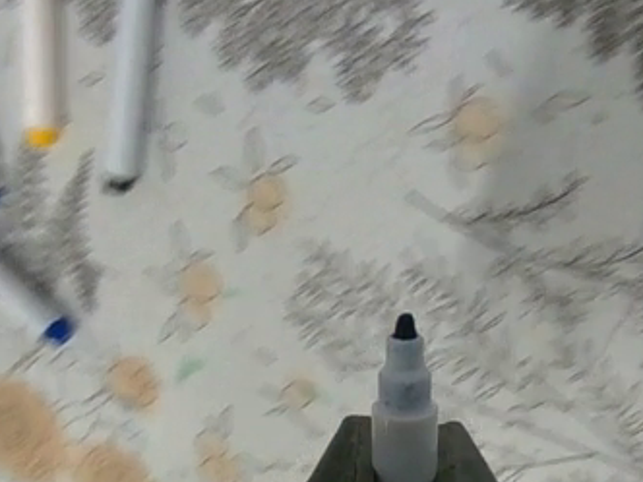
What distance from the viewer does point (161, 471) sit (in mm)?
270

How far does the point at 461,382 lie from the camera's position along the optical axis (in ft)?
0.72

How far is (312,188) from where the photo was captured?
0.23 meters

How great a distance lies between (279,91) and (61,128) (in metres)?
0.07

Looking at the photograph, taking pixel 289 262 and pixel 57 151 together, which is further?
pixel 57 151

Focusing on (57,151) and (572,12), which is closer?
(572,12)

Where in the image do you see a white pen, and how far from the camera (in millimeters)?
(405, 413), 116 millimeters

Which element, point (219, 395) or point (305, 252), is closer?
point (305, 252)

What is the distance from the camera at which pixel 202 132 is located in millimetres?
237

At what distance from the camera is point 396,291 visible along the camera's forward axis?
222 millimetres

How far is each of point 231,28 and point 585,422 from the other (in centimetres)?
13.7

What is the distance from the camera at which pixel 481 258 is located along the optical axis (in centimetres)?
21.0

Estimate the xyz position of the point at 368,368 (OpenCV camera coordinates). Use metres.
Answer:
(0.013, 0.036, 0.230)

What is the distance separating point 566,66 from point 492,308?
0.202 feet

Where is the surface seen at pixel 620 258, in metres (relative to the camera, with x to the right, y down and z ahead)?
(0.072, 0.004, 0.195)

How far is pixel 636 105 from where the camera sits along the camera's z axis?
18.7 centimetres

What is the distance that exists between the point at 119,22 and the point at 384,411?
0.506 feet

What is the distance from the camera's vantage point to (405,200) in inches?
8.49
